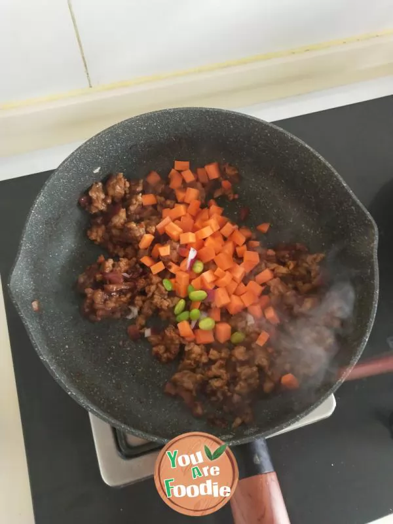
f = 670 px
Operator: how long the gas stove burner at (144, 454) is in cm? No need to be exact.
Robot: About 20 centimeters.
Operator: I want to know how far the gas stove burner at (144, 454) is from the camera. I need it in cm. No need to be exact.
Robot: About 55 centimeters.
